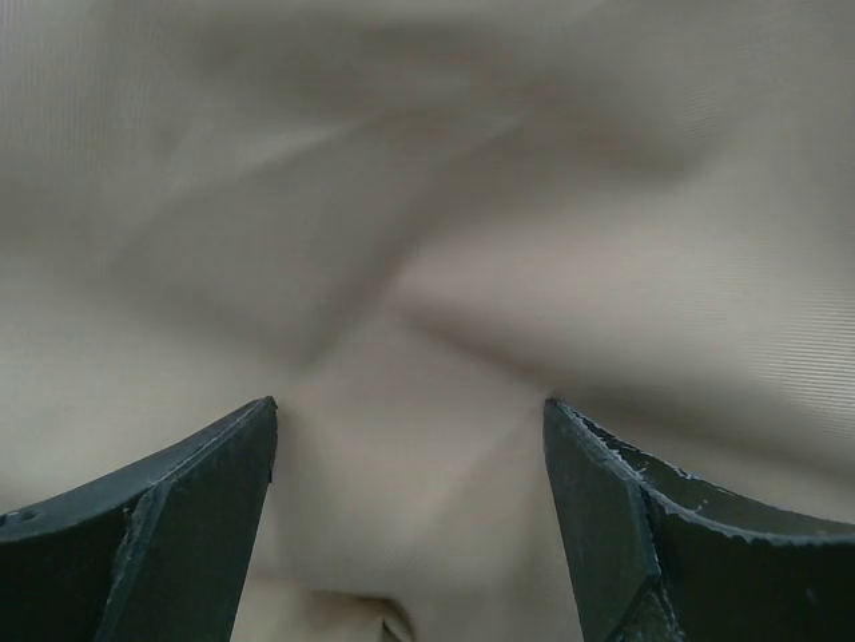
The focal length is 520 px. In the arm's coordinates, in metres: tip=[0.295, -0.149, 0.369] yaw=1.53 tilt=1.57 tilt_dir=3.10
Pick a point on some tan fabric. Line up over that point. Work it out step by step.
Tan fabric: at (405, 220)
Spot straight below the gripper: (406, 418)
Error right in the image ~ -0.002 m
Error up in the image ~ 0.036 m
Image right, in the arm's axes = (cos(yaw), sin(yaw)) = (cos(1.53), sin(1.53)) = (0.041, 0.999)
Image up, in the arm's axes = (-sin(yaw), cos(yaw)) = (-0.999, 0.041)
Move = error right * image right + error up * image up = -0.002 * (0.041, 0.999) + 0.036 * (-0.999, 0.041) = (-0.036, -0.001) m
Goal = tip + move = (0.295, -0.149) + (-0.036, -0.001) = (0.259, -0.150) m
Length of the move = sqrt((-0.036)**2 + (-0.001)**2) = 0.036 m
Lined up before the move (within 0.02 m)? 0.036 >= 0.02, so no
